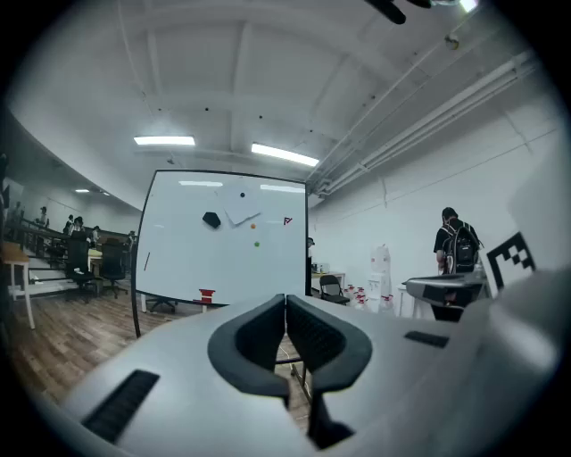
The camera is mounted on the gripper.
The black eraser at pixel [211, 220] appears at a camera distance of 31 inches.
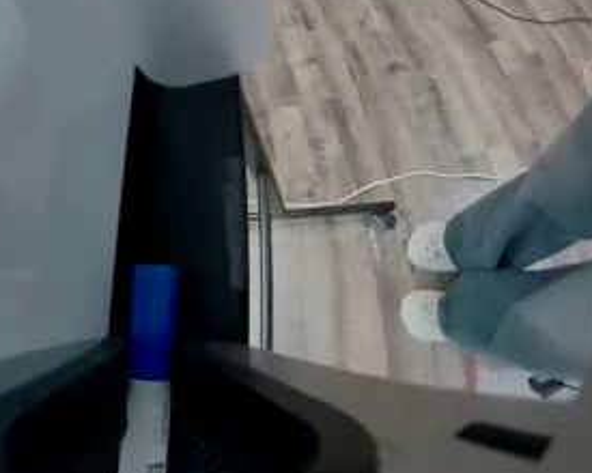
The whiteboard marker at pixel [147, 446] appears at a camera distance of 4 inches.
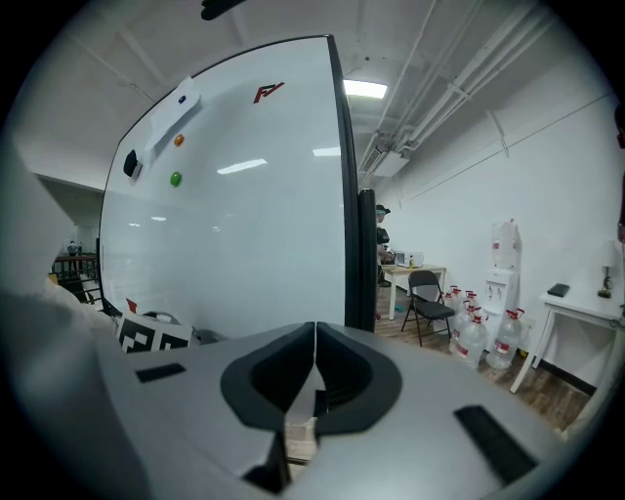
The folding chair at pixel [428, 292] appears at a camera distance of 90 inches.
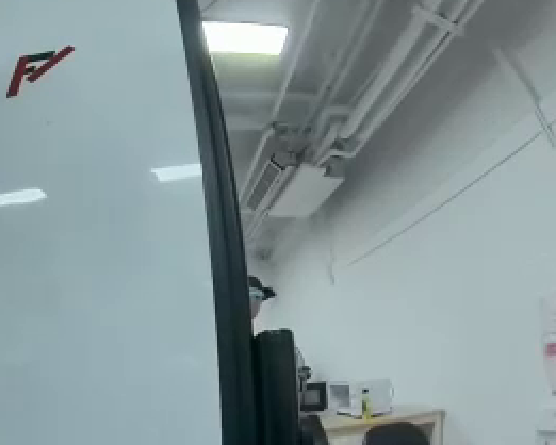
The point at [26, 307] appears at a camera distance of 6 inches.
